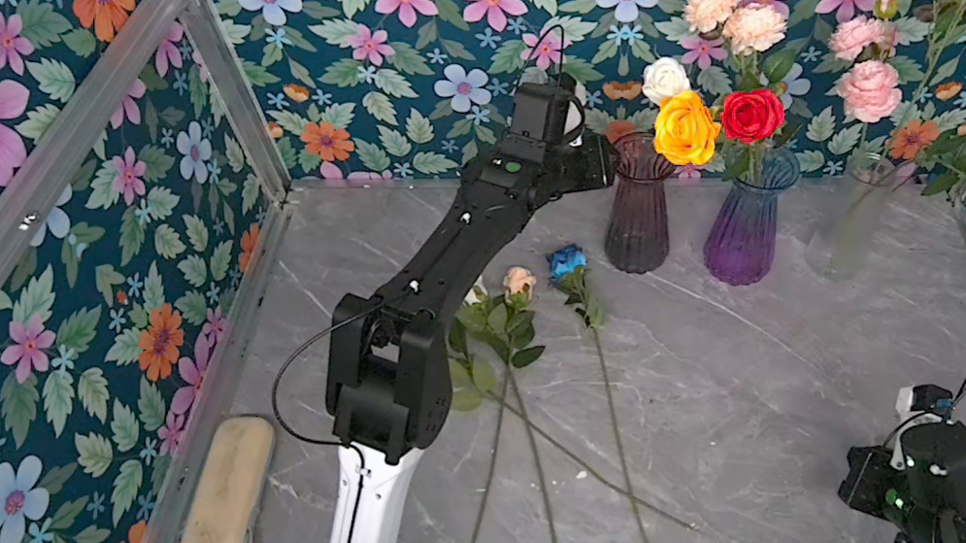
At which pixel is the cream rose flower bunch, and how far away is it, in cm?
(720, 6), 88.0 cm
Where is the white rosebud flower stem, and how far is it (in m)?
(663, 77), 0.745 m
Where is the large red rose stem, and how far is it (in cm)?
(753, 117), 69.4 cm
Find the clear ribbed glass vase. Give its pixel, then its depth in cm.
(856, 223), 102.7 cm
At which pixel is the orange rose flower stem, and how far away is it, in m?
(686, 131), 0.700 m
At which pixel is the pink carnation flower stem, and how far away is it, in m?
(870, 83), 0.874 m
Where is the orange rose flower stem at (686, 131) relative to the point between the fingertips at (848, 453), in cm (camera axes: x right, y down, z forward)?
-20.6, -35.3, -12.6
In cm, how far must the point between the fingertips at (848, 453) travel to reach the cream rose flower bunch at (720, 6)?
55.7
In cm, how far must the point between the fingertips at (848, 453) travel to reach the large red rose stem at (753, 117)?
41.4
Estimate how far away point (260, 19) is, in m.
1.015
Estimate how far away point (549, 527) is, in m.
0.858
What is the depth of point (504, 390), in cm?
97.4
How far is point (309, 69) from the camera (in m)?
1.088
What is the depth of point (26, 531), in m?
0.728
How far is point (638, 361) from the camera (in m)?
1.009
